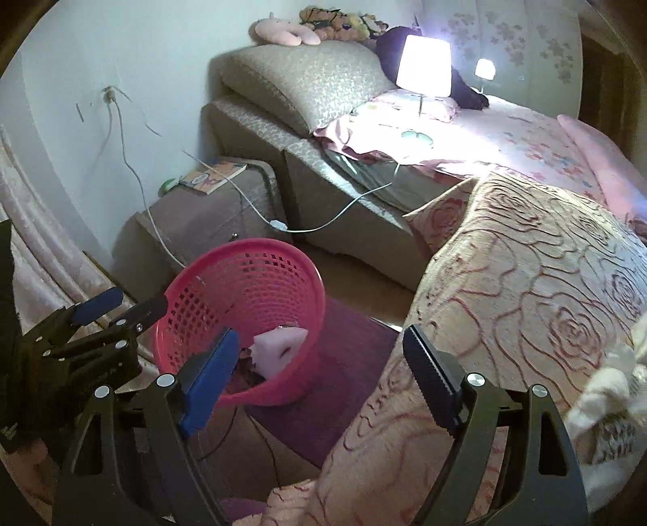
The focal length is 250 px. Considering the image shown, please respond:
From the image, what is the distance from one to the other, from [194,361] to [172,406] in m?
0.024

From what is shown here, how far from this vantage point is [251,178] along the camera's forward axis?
77.6 centimetres

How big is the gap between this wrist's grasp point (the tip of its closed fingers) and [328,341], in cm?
28.2

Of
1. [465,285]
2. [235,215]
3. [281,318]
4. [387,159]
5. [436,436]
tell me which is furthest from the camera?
[235,215]

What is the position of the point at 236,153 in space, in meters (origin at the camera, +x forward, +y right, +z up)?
(0.894, -0.341, 0.454)

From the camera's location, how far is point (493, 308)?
0.137 meters

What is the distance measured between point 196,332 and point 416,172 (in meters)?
0.649

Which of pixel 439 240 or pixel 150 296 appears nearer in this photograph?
pixel 439 240

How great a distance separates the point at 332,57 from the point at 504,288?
3.978ft

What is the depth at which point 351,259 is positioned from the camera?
99.5 centimetres

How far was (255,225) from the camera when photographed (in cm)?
84.2

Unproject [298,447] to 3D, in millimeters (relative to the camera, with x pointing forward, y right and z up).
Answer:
(289, -33, -260)

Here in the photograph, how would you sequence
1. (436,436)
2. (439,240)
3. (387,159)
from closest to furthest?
(436,436) < (439,240) < (387,159)

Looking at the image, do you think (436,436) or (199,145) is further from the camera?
(199,145)

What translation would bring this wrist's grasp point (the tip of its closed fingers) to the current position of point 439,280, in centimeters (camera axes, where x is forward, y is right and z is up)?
(7.9, 10.6, 2.4)

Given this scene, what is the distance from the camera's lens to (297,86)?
0.715 metres

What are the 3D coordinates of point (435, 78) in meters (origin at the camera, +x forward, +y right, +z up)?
(0.490, 0.315, 0.520)

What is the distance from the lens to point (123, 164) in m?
0.642

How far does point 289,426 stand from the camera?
312 mm

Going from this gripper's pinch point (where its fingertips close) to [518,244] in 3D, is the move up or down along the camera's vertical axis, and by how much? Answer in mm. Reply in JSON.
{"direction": "up", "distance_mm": 55}

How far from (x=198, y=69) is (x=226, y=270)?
0.958 meters

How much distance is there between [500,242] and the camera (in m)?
0.171

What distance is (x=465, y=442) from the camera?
0.044m

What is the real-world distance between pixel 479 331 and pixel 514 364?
0.034 meters

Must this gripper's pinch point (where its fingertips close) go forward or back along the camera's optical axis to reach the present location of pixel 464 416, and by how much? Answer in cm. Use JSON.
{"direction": "back", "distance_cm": 7.1}

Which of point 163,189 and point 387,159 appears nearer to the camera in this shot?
point 387,159

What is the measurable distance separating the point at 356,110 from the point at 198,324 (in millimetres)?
954
